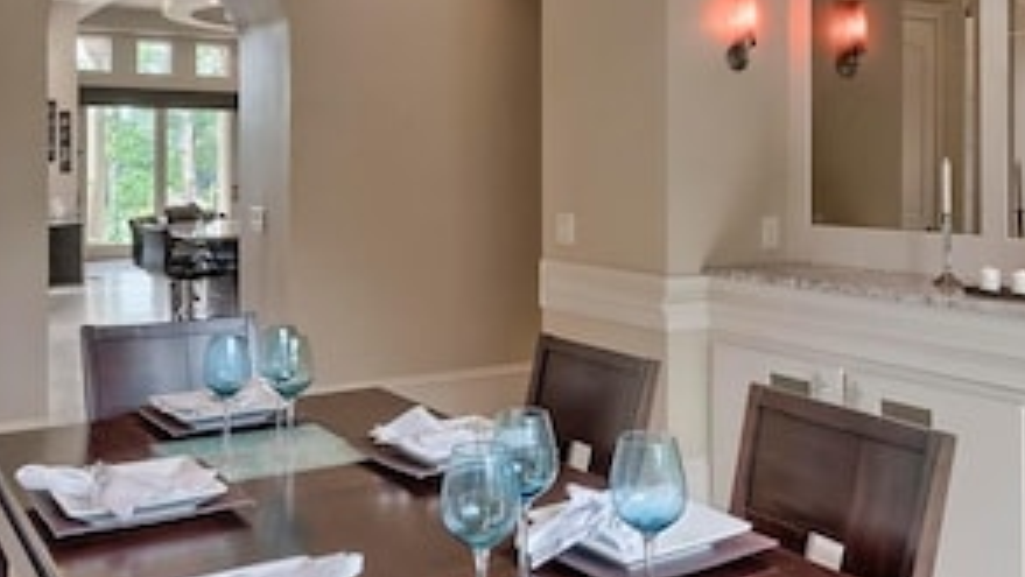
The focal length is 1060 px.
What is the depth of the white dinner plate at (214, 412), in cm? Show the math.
Edges: (150, 417), (285, 402)
Real size ≈ 31.4 cm
Size in pixels = √((285 − 150)² + (417 − 402)²) = 136 px
Depth = focal length × real size ÷ size in pixels = 1060 × 31.4 ÷ 136 = 244.7 cm
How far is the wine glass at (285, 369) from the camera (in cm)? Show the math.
Edges: (285, 324), (285, 425)
Real size ≈ 21.2 cm
Size in pixels = 425 − 324 = 101 px
Depth = focal length × real size ÷ size in pixels = 1060 × 21.2 ÷ 101 = 222.5 cm
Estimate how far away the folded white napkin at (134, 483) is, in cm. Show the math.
Edges: (20, 486), (218, 472)
Real size ≈ 35.1 cm
Size in pixels = √((218 − 20)² + (486 − 472)²) = 198 px
Depth = focal length × real size ÷ size in pixels = 1060 × 35.1 ÷ 198 = 187.9 cm
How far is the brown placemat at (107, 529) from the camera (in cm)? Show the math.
Edges: (27, 511), (236, 511)
Real size ≈ 35.2 cm
Size in pixels = 236 − 27 = 209 px
Depth = focal length × real size ÷ size in pixels = 1060 × 35.2 ÷ 209 = 178.5 cm
